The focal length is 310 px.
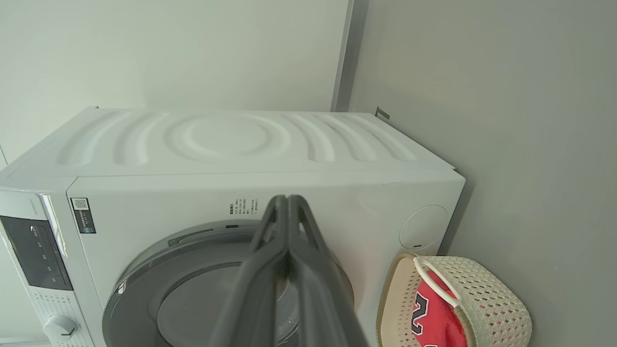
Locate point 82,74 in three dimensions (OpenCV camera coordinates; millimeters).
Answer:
(-544, -239, 673)

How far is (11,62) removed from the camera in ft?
2.015

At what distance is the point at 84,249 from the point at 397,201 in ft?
1.365

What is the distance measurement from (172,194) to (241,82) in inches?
20.13

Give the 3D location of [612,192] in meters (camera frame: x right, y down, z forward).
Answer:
(0.281, 0.018, 0.303)

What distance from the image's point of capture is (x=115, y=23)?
0.650 meters

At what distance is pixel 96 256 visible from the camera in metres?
0.358

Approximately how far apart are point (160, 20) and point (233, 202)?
1.823ft

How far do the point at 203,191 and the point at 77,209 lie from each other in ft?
0.480

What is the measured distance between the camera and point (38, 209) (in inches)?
12.52

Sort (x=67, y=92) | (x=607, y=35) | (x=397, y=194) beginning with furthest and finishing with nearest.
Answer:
(x=67, y=92) > (x=397, y=194) > (x=607, y=35)

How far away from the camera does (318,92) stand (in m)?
0.844

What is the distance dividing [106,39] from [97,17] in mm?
50

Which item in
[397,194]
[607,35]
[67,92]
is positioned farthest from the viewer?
[67,92]

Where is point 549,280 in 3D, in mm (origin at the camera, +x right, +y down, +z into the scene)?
(267, 119, 360)

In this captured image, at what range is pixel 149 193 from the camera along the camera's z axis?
0.343 m

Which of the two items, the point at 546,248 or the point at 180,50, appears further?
the point at 180,50

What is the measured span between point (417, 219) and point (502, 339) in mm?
169

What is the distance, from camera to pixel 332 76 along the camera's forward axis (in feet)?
2.733

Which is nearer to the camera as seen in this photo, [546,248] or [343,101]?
[546,248]

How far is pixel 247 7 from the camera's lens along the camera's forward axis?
27.99 inches

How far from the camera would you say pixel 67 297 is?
384 mm
